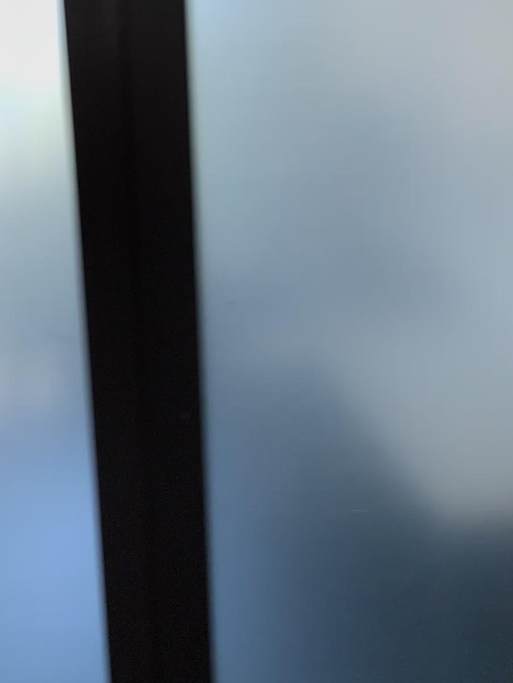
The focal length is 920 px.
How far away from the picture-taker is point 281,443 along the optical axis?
1299 mm

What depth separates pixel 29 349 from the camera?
1.23m

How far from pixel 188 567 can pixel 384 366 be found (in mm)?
396

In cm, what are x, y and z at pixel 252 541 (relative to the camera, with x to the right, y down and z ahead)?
(-1, 29, 134)

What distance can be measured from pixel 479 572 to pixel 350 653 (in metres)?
0.23

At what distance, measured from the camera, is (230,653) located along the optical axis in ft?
4.54

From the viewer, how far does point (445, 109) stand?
3.91 ft

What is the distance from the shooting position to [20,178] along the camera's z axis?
1.15m

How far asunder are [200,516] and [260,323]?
0.92ft

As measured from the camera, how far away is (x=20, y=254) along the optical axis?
3.88 ft

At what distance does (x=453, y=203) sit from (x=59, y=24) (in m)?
0.56

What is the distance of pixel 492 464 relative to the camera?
1.37 meters

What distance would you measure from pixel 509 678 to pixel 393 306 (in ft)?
2.12

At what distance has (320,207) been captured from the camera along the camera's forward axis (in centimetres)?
121

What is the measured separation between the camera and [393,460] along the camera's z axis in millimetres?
1338

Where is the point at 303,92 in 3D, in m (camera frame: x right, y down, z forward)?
(0.06, -0.32, 1.16)

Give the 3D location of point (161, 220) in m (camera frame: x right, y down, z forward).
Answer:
(-0.12, -0.15, 1.16)
